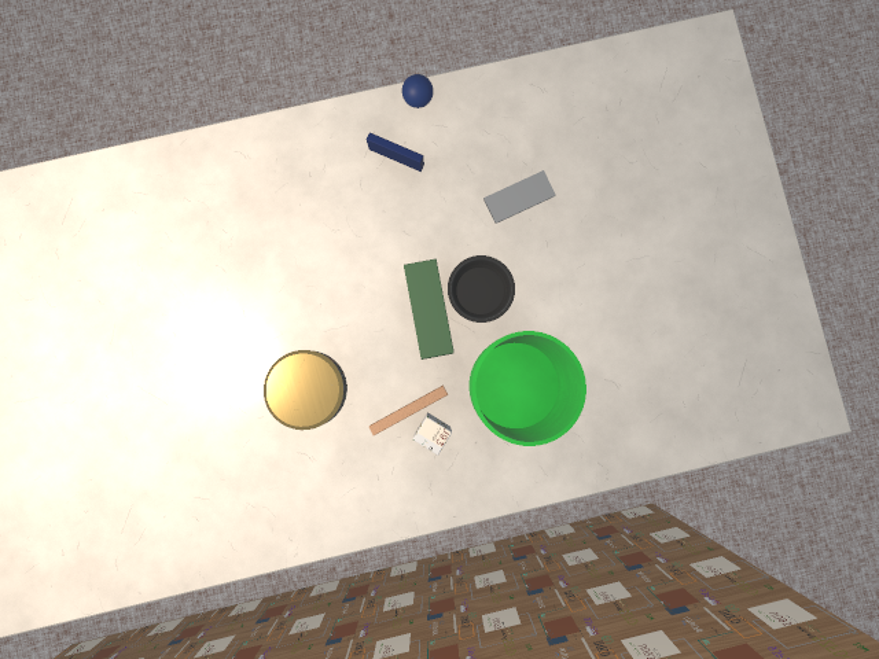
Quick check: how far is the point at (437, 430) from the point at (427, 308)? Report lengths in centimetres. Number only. 13.1
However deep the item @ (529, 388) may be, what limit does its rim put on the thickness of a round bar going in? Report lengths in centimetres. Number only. 10.2
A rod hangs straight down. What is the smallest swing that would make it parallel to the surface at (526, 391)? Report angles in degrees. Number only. 90
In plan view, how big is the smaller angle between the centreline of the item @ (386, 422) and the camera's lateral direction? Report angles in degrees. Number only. 29
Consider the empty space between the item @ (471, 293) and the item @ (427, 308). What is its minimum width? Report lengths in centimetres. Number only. 0.5
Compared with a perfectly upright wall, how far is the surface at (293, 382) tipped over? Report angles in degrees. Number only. 90
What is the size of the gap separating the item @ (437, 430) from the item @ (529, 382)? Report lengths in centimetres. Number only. 3.1
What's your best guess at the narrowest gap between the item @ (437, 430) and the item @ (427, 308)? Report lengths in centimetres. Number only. 5.9
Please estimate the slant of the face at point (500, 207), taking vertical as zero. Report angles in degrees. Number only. 90
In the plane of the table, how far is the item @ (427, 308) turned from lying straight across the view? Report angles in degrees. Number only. 79
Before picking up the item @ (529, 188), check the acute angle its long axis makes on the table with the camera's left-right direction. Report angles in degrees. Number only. 25
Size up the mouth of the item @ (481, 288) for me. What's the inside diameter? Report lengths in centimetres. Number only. 6.8
